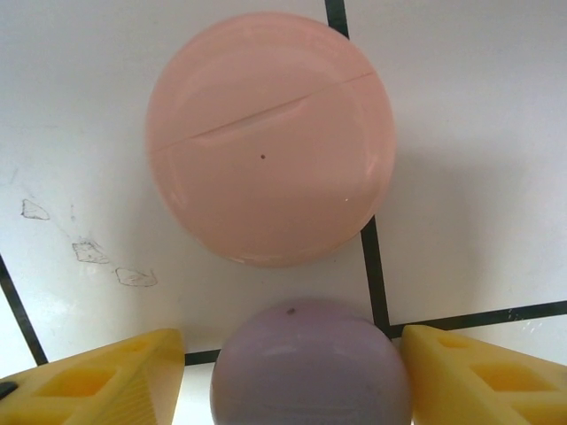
- The larger round pink disc seen at (x=271, y=137) vs the surface at (x=122, y=185), which is nearer the lens?
- the larger round pink disc seen at (x=271, y=137)
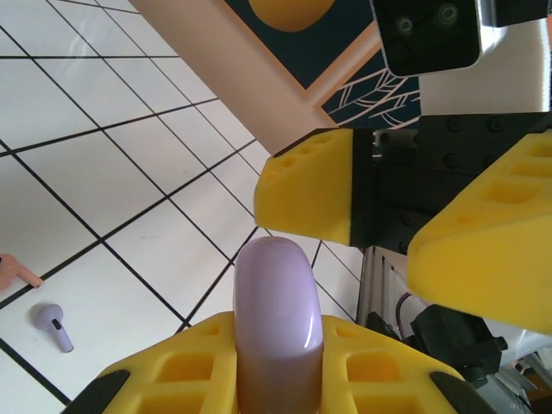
- The lavender charging case seen at (x=278, y=320) vs the surface at (x=414, y=345), which is nearer the lens?
- the lavender charging case seen at (x=278, y=320)
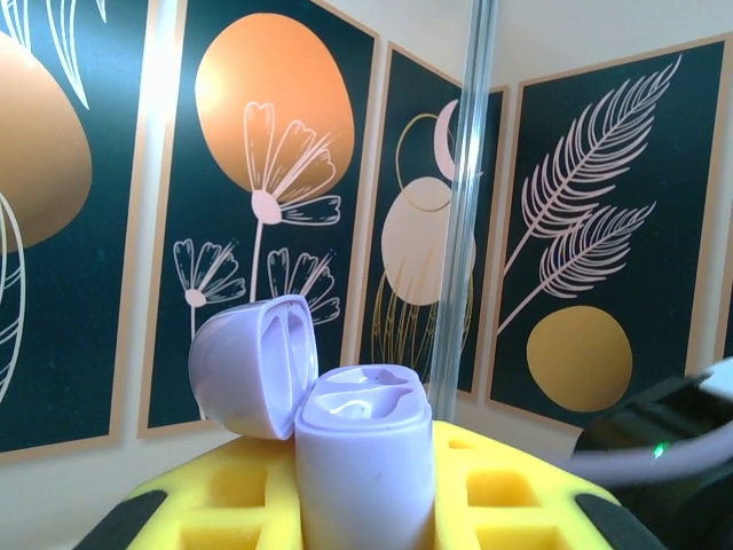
- The surface at (x=65, y=503) vs the lid seen at (x=254, y=367), which is nearer the lens?
- the lid seen at (x=254, y=367)
